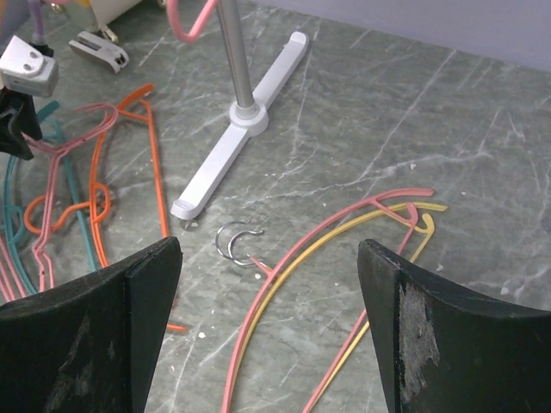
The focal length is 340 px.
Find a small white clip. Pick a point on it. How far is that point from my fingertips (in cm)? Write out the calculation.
Where the fingertips would meet: pixel (274, 242), depth ≈ 14.9 cm
Small white clip: pixel (92, 47), depth ≈ 57.8 cm
Forward = object depth - fingertip depth = 57.8 - 14.9 = 42.9 cm
Right of the fingertips ≈ -32.4 cm
Down from the fingertips ≈ -28.7 cm
Straight-line distance = sqrt(forward^2 + right^2 + down^2) = sqrt(42.9^2 + (-32.4)^2 + (-28.7)^2) = 60.9 cm
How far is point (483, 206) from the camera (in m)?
0.45
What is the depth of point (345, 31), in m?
0.60
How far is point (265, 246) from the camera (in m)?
0.44
